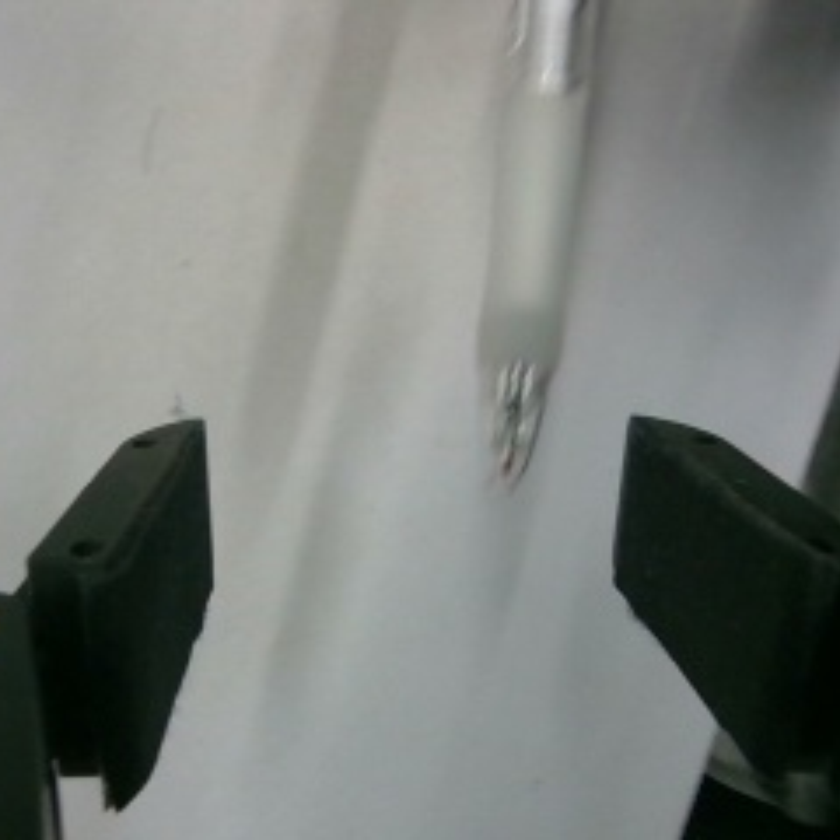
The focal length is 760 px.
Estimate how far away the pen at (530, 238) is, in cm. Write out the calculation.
Actual span ≈ 1.7 cm
Opposite edges: (491, 234), (571, 243)
Span in pixels = sqrt((571 - 491)^2 + (243 - 234)^2) = 81 px
Depth = focal length * actual span / span in pixels = 760 * 1.7 / 81 = 16.0 cm
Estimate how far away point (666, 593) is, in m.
0.093
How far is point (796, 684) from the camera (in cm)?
7.1
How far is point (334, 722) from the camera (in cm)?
16.5
